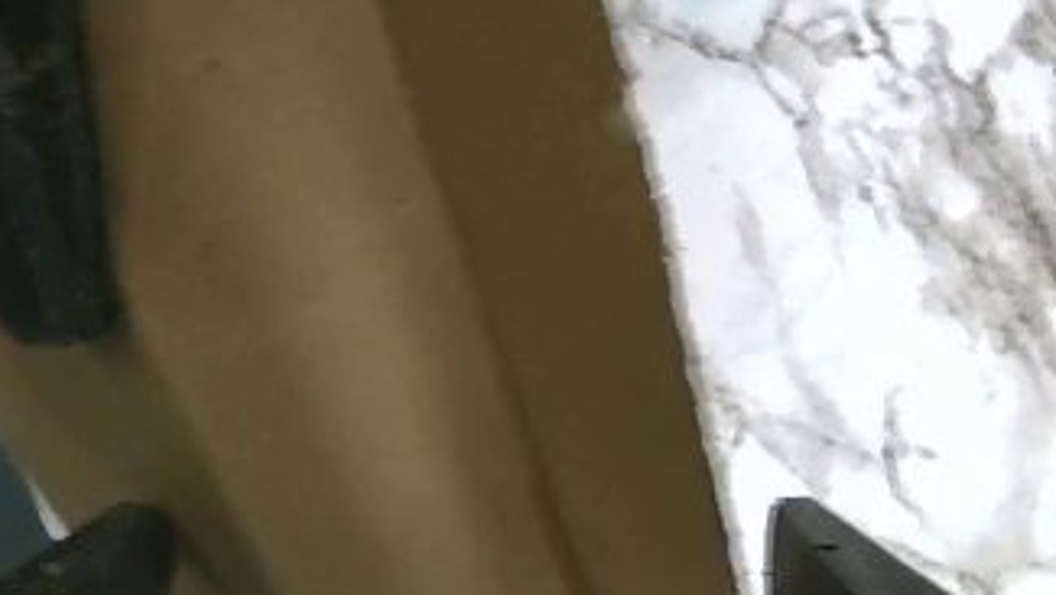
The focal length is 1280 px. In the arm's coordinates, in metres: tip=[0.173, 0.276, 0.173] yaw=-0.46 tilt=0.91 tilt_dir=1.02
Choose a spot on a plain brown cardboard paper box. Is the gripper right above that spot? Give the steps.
Plain brown cardboard paper box: at (394, 378)
Where the gripper would land: (463, 529)
Gap right in the image ≈ -0.008 m
Gap up in the image ≈ 0.017 m
Image right, in the arm's axes = (cos(yaw), sin(yaw)) = (cos(-0.46), sin(-0.46)) = (0.896, -0.444)
Image up, in the arm's axes = (-sin(yaw), cos(yaw)) = (0.444, 0.896)
Move = gap right * image right + gap up * image up = -0.008 * (0.896, -0.444) + 0.017 * (0.444, 0.896) = (0.000, 0.019) m
Target = tip + move = (0.173, 0.276) + (0.000, 0.019) = (0.173, 0.295) m
Length of the move = sqrt(0.000^2 + 0.019^2) = 0.019 m
Lined up (within 0.02 m)? 0.019 < 0.02, so yes
